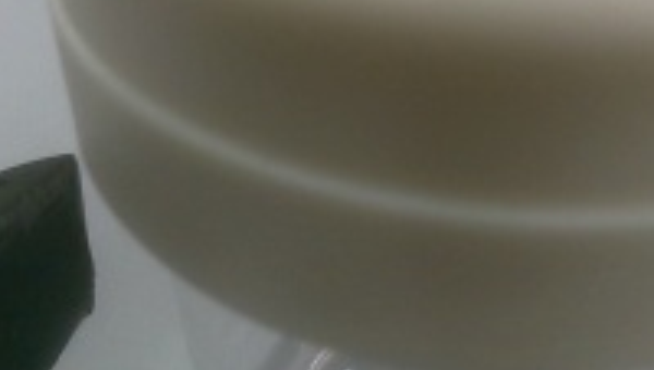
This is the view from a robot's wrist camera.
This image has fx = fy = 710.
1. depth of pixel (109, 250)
Pixel (109, 250) sits about 17.8 cm away.
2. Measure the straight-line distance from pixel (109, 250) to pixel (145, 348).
Approximately 3.1 cm.
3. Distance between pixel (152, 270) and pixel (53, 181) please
Roughly 9.3 cm.
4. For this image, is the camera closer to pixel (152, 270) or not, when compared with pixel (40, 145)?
Yes
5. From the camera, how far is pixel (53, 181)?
Roughly 8.4 cm from the viewpoint.
